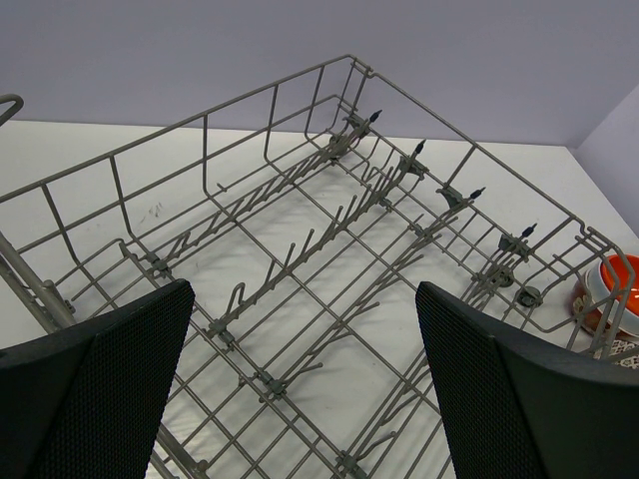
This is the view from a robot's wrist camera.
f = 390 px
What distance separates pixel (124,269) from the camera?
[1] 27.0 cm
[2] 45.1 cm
2
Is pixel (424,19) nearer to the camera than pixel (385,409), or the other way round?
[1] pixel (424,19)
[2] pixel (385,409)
2
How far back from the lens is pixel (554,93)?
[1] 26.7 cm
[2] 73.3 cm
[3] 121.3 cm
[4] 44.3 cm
2
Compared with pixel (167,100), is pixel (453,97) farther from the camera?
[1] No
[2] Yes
2
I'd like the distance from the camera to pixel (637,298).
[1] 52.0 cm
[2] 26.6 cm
1
